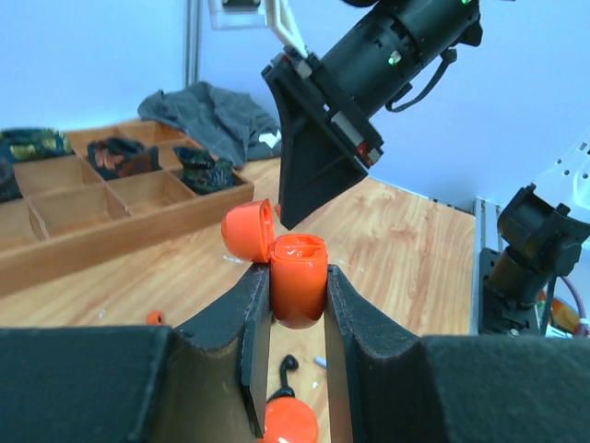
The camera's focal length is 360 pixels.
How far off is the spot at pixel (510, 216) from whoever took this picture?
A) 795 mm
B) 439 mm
B
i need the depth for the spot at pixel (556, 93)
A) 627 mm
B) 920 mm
A
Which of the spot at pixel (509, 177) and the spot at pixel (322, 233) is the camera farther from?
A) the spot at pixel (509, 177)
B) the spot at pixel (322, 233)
A
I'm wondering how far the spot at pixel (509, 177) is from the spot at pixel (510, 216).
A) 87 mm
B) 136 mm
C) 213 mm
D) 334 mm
D
